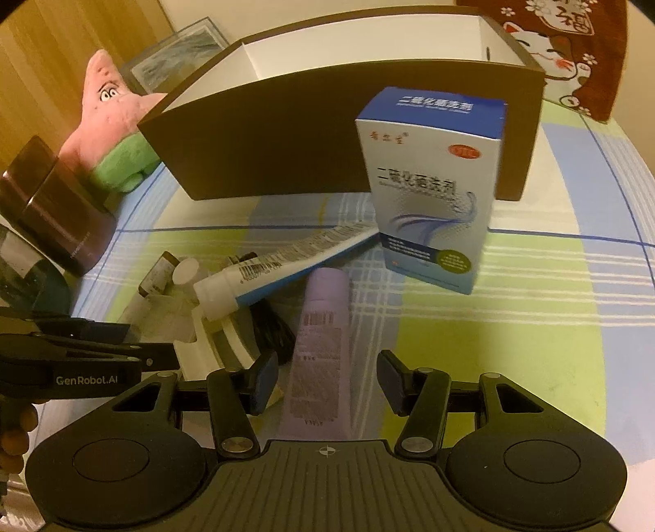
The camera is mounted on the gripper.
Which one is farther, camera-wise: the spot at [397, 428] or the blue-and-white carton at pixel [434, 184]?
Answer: the spot at [397, 428]
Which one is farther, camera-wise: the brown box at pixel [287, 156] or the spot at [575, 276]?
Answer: the brown box at pixel [287, 156]
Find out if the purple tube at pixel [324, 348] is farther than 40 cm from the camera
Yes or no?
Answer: no
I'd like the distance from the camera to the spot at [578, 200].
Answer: 19.4 cm
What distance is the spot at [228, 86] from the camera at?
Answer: 33.9 cm
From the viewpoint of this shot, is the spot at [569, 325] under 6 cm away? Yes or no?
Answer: no
